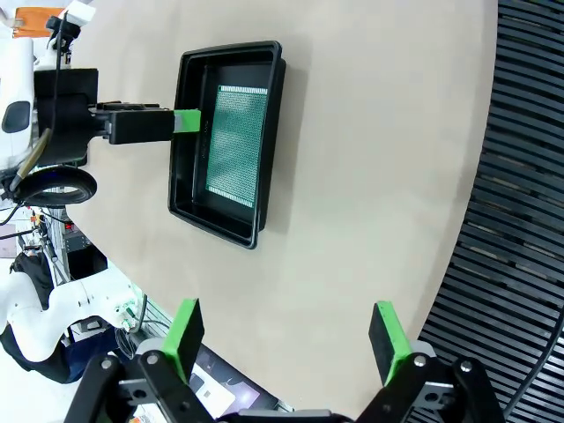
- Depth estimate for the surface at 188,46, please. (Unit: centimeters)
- ~34.4cm
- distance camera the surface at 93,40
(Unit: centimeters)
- ~53.1cm
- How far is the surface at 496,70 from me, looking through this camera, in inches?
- ~5.9in
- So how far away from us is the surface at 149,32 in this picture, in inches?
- ~15.4in
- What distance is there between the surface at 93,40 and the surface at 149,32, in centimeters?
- ~28.0cm
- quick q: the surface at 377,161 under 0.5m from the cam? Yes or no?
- Yes
